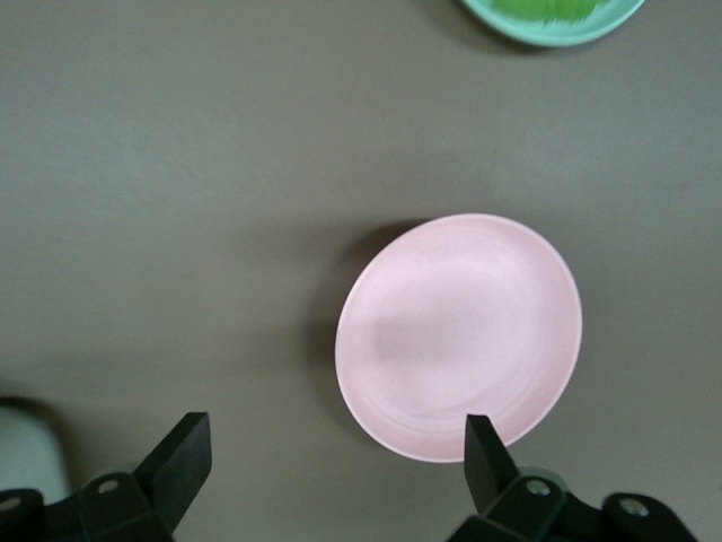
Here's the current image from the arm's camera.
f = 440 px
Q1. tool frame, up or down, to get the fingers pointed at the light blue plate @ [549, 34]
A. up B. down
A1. A

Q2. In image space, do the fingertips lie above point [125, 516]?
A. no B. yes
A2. B

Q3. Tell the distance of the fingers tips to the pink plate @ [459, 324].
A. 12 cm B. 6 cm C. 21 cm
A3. C

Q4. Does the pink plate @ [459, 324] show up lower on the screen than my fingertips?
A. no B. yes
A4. A

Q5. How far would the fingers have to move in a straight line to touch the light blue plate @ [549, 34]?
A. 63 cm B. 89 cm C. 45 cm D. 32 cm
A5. D

